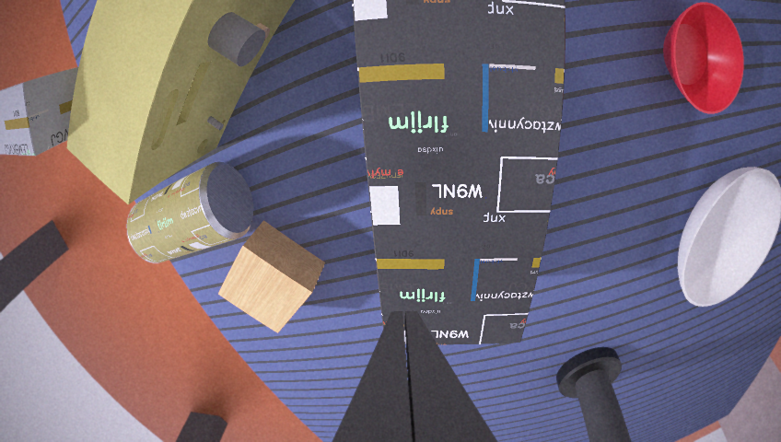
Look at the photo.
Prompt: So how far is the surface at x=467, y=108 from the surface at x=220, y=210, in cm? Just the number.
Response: 19

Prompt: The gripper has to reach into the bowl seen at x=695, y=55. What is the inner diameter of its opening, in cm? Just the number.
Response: 8

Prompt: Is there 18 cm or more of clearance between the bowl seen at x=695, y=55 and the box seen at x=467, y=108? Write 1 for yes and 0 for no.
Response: 0

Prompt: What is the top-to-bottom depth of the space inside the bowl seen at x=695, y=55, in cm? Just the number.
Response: 3

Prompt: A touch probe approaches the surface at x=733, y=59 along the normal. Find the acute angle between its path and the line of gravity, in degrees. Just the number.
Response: 66

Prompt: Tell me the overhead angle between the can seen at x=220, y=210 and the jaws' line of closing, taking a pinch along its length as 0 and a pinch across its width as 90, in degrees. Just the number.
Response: 19

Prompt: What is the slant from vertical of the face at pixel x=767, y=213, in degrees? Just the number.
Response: 29

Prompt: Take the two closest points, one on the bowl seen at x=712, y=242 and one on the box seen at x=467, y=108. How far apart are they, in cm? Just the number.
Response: 17

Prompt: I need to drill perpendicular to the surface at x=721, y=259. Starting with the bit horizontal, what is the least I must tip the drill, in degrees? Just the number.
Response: 55

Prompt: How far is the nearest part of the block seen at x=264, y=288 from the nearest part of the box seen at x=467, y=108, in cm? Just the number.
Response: 7

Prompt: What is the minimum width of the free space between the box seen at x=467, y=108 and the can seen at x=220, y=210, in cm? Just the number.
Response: 12

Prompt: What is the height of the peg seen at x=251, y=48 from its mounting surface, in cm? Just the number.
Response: 2

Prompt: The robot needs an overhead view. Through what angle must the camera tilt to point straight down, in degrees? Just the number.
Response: 29

